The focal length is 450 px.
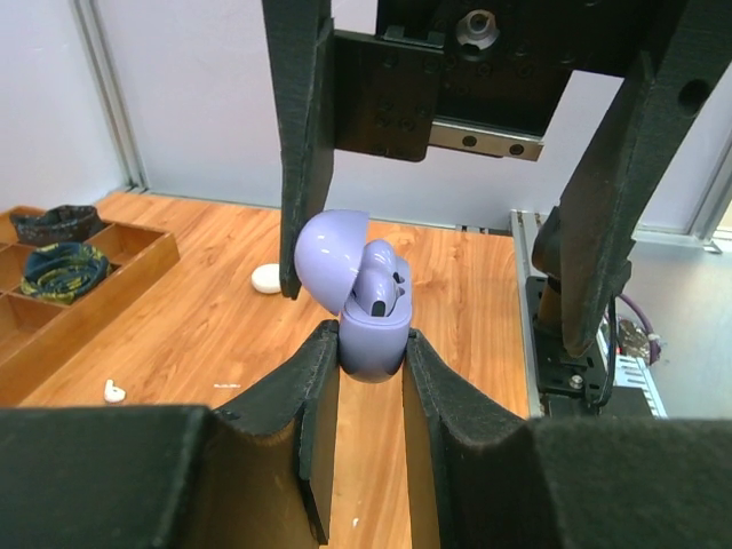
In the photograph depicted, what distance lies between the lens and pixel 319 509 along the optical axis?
9.3 cm

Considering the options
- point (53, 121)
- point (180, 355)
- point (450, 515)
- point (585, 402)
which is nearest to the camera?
point (450, 515)

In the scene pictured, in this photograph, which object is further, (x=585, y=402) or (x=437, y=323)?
(x=437, y=323)

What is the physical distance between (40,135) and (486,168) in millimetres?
713

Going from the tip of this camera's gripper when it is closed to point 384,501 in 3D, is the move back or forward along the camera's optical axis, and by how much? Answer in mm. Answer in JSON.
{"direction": "forward", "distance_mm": 201}

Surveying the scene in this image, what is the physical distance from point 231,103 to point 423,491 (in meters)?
0.81

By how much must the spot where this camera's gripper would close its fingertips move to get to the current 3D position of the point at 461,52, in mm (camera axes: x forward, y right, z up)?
(10, 32, 100)

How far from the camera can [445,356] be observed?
48.4 centimetres

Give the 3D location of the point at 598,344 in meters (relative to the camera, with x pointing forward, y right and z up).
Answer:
(0.497, 0.253, -0.074)

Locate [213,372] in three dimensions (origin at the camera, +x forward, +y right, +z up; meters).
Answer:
(0.458, -0.164, -0.096)

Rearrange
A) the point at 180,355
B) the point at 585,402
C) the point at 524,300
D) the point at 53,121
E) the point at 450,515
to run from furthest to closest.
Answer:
the point at 53,121 > the point at 524,300 > the point at 180,355 > the point at 585,402 > the point at 450,515

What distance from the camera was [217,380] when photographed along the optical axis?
44.9 cm

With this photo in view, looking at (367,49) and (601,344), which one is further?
(601,344)

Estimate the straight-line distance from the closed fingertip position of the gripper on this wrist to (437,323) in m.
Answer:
0.39

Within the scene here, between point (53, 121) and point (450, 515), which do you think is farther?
point (53, 121)

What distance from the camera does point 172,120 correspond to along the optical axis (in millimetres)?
812

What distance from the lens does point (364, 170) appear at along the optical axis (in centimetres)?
79.3

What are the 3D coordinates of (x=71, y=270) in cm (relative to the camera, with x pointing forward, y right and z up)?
(52.2, -35.6, 1.0)

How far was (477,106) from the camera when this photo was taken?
17.8cm

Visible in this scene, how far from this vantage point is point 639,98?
0.12 m

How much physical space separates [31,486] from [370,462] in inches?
14.81

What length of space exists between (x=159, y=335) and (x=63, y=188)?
1.410 ft

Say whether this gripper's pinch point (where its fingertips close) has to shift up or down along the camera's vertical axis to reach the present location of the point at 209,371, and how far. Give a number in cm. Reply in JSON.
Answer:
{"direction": "down", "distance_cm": 7.7}

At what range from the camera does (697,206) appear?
701 millimetres

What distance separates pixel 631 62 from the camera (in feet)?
0.47

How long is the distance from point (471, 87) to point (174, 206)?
2.319ft

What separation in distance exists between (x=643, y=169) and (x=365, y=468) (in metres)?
0.32
